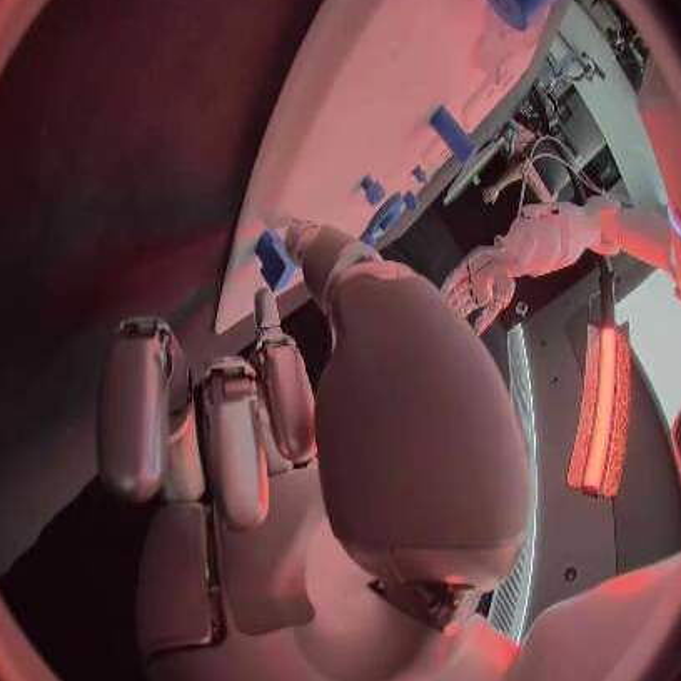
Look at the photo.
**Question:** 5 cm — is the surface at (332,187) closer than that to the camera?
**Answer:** No

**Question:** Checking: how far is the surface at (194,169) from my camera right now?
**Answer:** 6.1 cm

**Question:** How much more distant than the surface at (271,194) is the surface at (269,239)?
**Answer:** 2.4 cm

